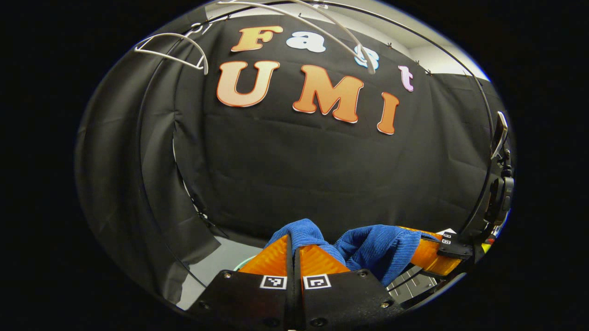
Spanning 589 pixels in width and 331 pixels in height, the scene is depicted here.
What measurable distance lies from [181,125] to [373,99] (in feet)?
3.671

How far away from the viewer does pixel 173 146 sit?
63.2 cm

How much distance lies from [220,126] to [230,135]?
80 mm

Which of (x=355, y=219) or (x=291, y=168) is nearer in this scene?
(x=291, y=168)

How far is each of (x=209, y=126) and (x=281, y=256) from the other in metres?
0.813

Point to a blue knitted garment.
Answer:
(369, 246)

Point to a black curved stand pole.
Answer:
[143, 184]

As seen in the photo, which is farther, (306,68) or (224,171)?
(224,171)

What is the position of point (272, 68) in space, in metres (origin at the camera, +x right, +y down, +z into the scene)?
(-0.112, -0.561, 0.593)

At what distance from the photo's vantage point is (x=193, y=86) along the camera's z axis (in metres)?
0.573

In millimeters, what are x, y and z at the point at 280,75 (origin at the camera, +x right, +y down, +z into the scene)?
(-69, -516, 618)

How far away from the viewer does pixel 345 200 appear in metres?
0.877

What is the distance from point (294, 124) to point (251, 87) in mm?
312

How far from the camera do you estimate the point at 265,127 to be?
70.9 centimetres

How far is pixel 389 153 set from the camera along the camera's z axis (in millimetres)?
803

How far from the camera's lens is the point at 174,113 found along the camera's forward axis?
580mm

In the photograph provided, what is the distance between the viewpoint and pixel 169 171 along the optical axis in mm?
608

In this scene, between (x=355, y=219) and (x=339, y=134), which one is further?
(x=355, y=219)

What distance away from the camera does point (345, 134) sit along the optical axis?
0.747 metres

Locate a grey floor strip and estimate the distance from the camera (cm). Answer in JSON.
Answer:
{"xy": [220, 262], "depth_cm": 71.8}
